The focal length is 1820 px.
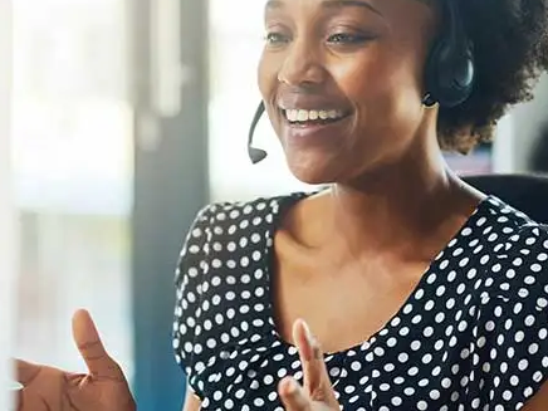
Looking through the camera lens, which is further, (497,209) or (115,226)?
(115,226)

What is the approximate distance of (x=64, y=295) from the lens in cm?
515

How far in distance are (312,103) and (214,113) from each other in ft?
9.55

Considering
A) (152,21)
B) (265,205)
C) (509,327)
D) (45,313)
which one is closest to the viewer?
(509,327)

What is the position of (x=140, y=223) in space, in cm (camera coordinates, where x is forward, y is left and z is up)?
(435, 31, -4)

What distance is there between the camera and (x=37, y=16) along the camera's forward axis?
4873 millimetres

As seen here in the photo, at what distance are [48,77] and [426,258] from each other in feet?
11.6

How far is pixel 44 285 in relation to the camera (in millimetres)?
5192

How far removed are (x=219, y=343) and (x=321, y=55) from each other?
26 cm

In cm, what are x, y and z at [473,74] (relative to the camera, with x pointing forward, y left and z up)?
(152, -17, 11)

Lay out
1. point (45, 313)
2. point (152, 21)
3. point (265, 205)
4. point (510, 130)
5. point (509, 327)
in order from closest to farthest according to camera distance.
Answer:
1. point (509, 327)
2. point (265, 205)
3. point (510, 130)
4. point (152, 21)
5. point (45, 313)

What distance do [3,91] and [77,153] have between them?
425 cm

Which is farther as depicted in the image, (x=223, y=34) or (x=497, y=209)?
(x=223, y=34)

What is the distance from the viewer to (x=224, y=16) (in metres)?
4.38

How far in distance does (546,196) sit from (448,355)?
196 millimetres

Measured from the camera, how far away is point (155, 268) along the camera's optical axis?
4344 millimetres

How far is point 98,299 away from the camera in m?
5.04

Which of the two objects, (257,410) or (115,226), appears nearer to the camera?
(257,410)

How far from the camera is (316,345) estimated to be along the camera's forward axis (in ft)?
3.93

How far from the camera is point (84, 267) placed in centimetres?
505

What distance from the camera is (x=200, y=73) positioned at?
431 cm

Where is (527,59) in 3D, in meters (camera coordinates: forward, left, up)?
(1.56, -0.22, 0.13)

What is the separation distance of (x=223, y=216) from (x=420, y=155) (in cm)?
21
